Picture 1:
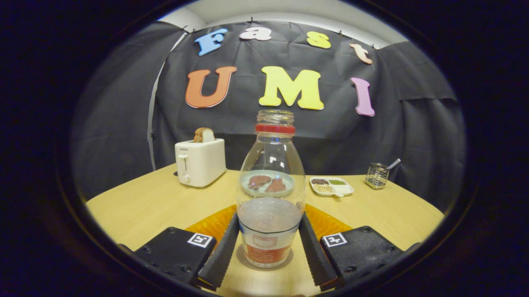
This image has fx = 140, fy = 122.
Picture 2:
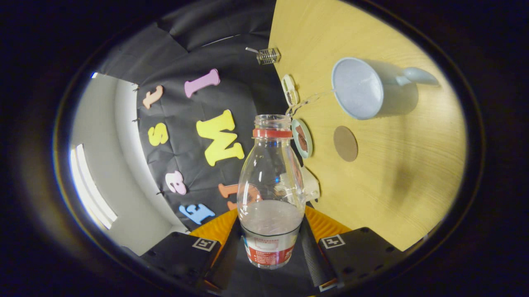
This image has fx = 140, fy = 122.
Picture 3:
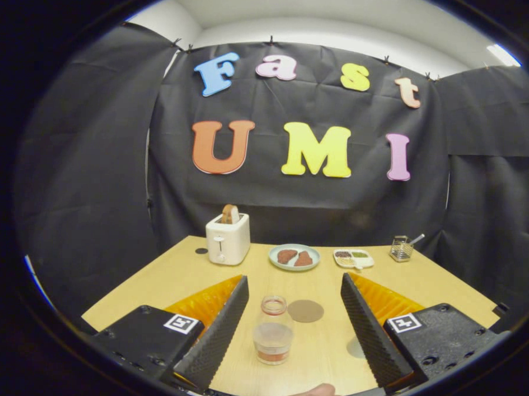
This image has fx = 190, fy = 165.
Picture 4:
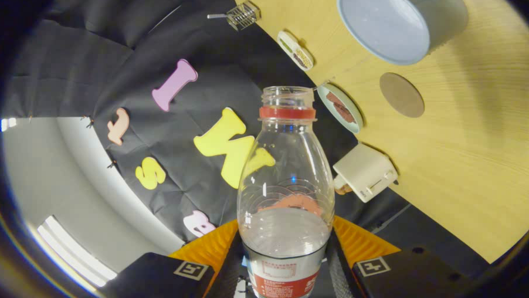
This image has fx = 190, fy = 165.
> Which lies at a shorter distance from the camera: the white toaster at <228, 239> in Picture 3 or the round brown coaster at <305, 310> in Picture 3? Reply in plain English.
That would be the round brown coaster.
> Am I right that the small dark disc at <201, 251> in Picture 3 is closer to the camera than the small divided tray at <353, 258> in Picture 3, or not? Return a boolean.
false
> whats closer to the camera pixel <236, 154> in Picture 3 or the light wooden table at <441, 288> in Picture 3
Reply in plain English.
The closer one is the light wooden table at <441, 288> in Picture 3.
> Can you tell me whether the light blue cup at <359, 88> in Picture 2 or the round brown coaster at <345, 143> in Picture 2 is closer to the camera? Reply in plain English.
The nearer one is the light blue cup.
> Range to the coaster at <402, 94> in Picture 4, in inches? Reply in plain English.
It's about 9.9 in away.
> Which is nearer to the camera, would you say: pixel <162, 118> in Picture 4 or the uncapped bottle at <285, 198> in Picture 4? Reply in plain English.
That would be the uncapped bottle at <285, 198> in Picture 4.
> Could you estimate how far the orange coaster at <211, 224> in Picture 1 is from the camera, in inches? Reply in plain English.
Maybe 3.7 in.
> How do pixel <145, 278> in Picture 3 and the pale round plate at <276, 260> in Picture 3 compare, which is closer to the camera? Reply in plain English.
Pixel <145, 278> in Picture 3, by the look of it.
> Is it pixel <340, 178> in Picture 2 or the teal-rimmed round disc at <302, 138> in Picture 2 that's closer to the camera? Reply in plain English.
That would be pixel <340, 178> in Picture 2.
